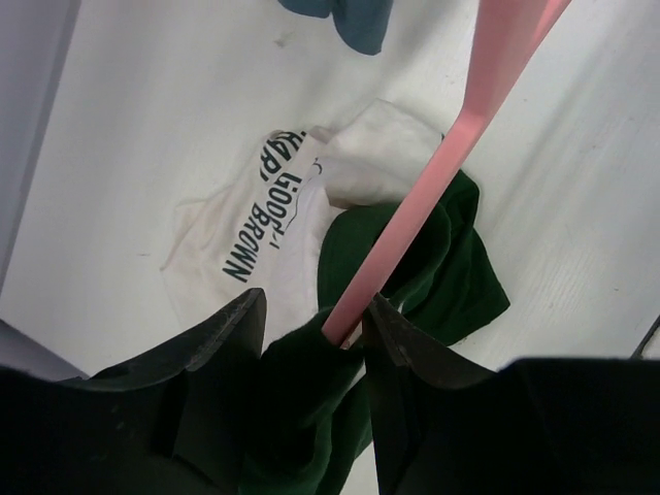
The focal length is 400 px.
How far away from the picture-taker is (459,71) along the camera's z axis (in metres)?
0.378

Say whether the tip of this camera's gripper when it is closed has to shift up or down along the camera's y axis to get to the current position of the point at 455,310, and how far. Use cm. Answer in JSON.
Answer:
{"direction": "down", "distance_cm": 3.9}

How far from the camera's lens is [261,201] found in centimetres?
42.7

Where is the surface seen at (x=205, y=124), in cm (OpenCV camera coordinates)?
(-13.4, -14.5, 45.0)

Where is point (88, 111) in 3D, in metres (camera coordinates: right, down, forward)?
(-0.291, -0.174, 0.489)

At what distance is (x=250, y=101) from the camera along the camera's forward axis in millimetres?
433

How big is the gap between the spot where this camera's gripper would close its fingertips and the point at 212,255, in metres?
0.342

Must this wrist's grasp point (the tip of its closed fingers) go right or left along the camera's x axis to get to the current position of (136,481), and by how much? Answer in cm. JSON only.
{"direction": "left", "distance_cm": 2.3}

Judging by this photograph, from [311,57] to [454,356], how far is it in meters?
0.396

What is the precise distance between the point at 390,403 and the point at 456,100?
36.0 cm

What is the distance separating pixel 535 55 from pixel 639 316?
256 mm

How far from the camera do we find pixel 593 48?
13.71 inches

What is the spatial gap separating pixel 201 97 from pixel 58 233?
270 mm

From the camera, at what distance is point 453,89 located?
0.380 metres

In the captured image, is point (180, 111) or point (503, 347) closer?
point (503, 347)

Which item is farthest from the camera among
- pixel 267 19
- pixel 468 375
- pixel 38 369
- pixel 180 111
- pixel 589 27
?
pixel 38 369

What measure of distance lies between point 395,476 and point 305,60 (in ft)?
1.352

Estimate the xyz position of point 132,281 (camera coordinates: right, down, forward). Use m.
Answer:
(-0.242, 0.034, 0.502)

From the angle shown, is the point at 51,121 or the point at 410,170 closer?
the point at 410,170

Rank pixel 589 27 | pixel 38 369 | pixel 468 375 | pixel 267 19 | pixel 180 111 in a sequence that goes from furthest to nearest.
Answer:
pixel 38 369
pixel 180 111
pixel 267 19
pixel 589 27
pixel 468 375

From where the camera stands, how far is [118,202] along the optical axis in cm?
49.4

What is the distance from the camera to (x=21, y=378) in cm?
3.8

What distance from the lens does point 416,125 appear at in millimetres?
374

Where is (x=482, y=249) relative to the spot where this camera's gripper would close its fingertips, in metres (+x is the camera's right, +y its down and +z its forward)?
(0.155, -0.021, 0.234)

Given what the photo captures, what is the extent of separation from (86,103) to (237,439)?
0.519 metres

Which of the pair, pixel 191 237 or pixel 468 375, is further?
pixel 191 237

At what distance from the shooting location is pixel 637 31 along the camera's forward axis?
0.339 m
